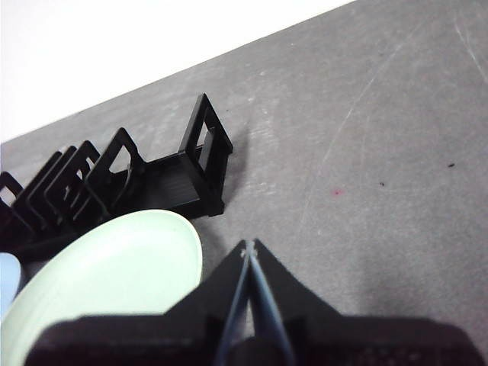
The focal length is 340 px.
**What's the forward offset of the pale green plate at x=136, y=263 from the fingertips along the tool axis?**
roughly 0.155 m

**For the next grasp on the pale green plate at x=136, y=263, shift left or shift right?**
left

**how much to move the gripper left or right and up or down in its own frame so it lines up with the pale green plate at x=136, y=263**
0.105 m to the left, 0.114 m down

